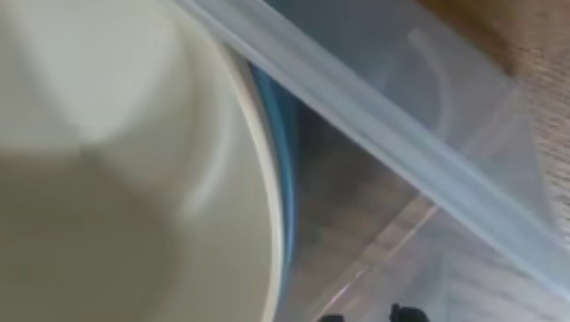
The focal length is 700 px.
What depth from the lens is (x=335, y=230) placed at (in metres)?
0.228

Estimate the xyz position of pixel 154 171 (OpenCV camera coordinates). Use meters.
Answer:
(-0.039, 0.003, 0.218)

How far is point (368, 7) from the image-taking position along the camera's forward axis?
18.2 centimetres

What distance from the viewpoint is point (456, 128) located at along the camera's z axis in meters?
0.185

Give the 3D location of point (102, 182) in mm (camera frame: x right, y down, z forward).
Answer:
(-55, 6, 223)

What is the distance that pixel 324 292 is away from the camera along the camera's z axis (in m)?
0.241

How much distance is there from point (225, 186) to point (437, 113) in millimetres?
64

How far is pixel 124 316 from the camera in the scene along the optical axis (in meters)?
0.209

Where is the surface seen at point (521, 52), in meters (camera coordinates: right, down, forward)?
(0.065, -0.029, 0.185)

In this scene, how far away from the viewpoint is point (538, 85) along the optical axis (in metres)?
0.188

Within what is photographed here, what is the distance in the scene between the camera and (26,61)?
0.704ft

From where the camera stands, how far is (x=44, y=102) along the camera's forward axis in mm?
220

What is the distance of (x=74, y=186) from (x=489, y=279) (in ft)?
0.432

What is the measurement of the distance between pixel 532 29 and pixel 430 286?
0.089m

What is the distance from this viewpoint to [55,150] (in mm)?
225

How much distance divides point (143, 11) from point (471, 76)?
9.3cm

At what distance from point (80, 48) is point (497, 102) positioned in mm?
121
